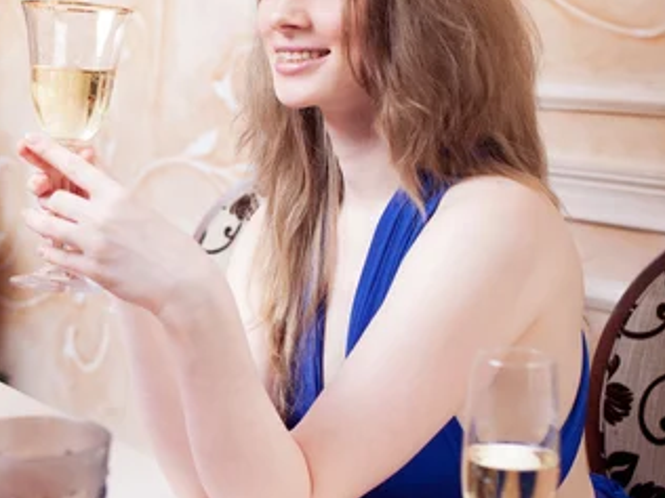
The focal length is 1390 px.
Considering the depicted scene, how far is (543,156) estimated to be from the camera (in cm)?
179

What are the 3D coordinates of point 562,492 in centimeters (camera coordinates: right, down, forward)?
(27, 28, 164)

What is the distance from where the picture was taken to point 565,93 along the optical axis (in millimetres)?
2515

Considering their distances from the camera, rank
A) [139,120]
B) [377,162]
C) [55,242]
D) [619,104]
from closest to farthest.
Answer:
1. [55,242]
2. [377,162]
3. [619,104]
4. [139,120]

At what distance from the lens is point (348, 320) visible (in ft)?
5.71

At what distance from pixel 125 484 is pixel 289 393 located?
0.27m

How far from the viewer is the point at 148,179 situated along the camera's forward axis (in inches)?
151

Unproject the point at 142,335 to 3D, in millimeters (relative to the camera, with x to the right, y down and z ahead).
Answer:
(-200, 91, 1457)

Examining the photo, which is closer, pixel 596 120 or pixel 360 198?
pixel 360 198

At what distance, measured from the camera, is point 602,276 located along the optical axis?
2.46 metres

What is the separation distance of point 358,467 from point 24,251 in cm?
317

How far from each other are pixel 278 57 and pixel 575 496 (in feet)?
2.05

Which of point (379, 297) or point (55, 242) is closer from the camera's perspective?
point (55, 242)

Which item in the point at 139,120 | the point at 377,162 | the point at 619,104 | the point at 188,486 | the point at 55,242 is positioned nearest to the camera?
the point at 55,242

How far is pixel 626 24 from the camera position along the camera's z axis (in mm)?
2401

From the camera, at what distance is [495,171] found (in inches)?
65.8

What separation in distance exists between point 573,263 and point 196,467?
54cm

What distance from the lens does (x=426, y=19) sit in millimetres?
1663

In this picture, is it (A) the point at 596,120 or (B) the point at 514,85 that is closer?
(B) the point at 514,85

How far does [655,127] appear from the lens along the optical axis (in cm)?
237

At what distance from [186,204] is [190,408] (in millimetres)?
2403

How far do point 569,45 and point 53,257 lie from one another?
1505 mm

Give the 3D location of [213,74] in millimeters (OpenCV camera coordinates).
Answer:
(-302, -444, 3526)
